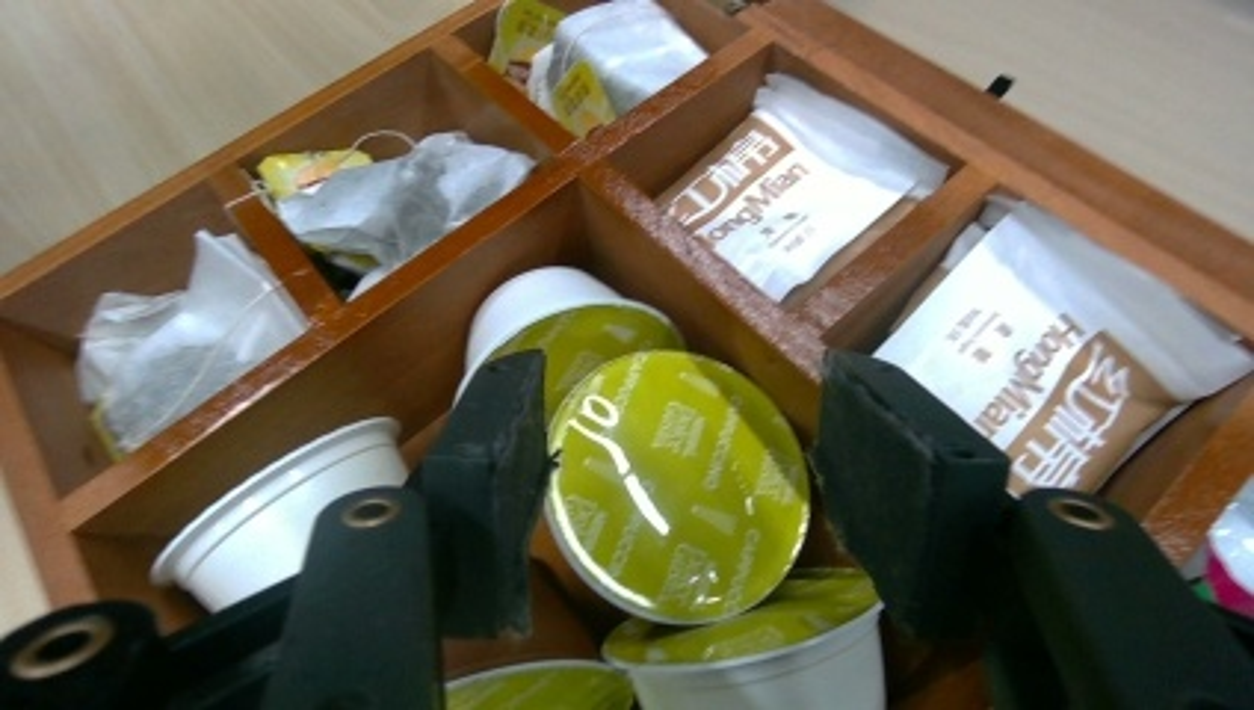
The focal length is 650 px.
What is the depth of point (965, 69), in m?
0.22
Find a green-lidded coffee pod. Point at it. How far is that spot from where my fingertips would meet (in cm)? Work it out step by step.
Where the fingertips would meet: at (676, 391), depth ≈ 11.2 cm
Green-lidded coffee pod: at (678, 489), depth ≈ 11.8 cm
Forward = object depth − fingertip depth = 11.8 − 11.2 = 0.6 cm
Right of the fingertips ≈ 0.1 cm
Down from the fingertips ≈ 1.8 cm
Straight-line distance = √(forward² + right² + down²) = √(0.6² + 0.1² + 1.8²) = 1.9 cm
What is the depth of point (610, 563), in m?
0.11
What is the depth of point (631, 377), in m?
0.13
